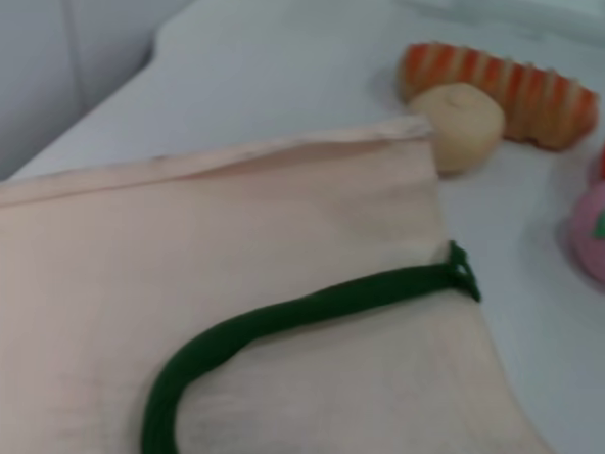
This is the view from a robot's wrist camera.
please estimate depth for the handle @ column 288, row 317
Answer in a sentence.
The distance between the lens and the handle @ column 288, row 317 is 11.5 inches.
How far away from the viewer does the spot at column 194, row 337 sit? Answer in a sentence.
Relative to the camera, the spot at column 194, row 337 sits at a depth of 11.0 inches.
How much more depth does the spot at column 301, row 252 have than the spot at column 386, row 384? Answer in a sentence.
Relative to the spot at column 386, row 384, the spot at column 301, row 252 is further back by 1.7 inches.
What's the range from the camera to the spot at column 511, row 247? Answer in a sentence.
The spot at column 511, row 247 has a depth from the camera of 14.3 inches.
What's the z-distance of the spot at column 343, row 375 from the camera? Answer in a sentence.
Measured from the camera, the spot at column 343, row 375 is 11.0 inches away.
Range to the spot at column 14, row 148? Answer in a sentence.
Seen from the camera, the spot at column 14, row 148 lies at a depth of 15.5 inches.
